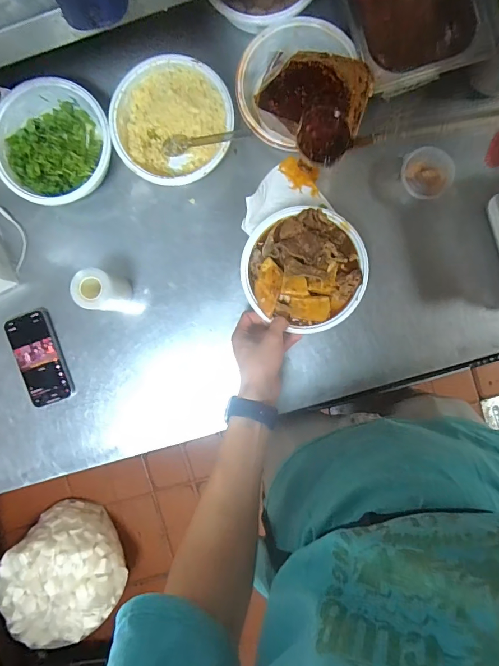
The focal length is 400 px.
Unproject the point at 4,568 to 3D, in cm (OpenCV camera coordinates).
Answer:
(-79.4, 76.0, 127.9)

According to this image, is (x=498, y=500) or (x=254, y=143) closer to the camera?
(x=498, y=500)

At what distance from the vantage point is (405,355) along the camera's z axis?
0.61 metres

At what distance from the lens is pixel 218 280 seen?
61.3cm

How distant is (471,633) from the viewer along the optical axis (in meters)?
0.21

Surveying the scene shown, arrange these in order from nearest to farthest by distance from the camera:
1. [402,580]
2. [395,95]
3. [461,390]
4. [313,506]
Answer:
1. [402,580]
2. [313,506]
3. [395,95]
4. [461,390]

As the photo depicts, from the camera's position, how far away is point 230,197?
60.8 cm

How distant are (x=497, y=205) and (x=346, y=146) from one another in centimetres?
28.2

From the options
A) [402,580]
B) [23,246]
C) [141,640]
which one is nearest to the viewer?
[402,580]

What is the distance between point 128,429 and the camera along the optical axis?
25.01 inches

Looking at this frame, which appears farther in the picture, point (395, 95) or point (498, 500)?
point (395, 95)

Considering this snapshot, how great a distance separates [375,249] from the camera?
0.60 metres

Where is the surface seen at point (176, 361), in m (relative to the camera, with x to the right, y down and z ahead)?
(-0.113, 0.044, 0.614)

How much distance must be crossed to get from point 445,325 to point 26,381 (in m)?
0.66

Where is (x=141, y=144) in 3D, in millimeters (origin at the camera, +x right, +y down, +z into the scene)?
(-158, -274, 574)

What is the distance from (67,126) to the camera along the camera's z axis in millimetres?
605

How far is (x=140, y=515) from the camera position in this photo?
58.90 inches

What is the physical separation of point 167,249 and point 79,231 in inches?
5.47

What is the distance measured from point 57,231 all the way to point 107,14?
1.086ft

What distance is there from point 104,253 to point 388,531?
543 millimetres

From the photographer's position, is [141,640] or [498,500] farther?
[498,500]

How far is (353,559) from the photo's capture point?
28.8cm

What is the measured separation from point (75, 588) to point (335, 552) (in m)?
1.27
